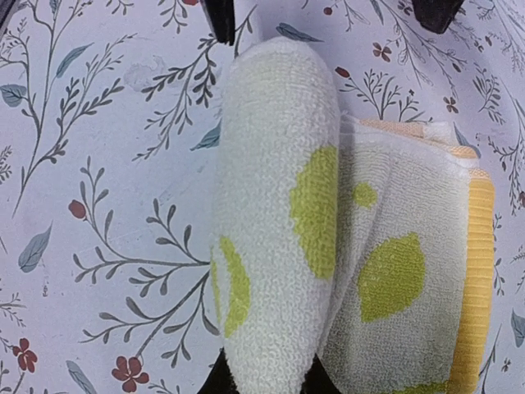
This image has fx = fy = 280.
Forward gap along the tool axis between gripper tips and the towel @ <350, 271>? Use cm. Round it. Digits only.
2
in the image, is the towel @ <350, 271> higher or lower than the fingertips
higher
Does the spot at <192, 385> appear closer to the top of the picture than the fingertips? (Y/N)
N
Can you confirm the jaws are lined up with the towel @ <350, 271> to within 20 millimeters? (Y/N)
N
